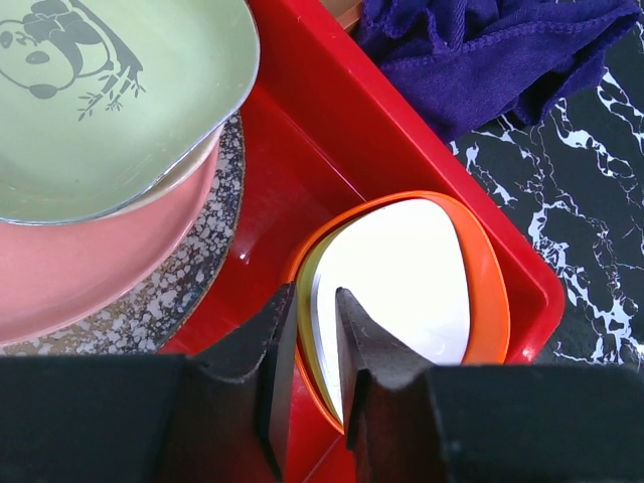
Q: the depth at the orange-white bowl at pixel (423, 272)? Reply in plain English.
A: 18.8cm from the camera.
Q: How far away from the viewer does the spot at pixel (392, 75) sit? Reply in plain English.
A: That's 22.8cm.
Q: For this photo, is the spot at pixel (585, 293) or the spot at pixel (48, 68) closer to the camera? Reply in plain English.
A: The spot at pixel (48, 68).
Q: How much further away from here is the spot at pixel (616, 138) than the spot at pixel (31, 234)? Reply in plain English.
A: 16.1cm farther.
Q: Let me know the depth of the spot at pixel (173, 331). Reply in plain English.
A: Estimated at 18.2cm.
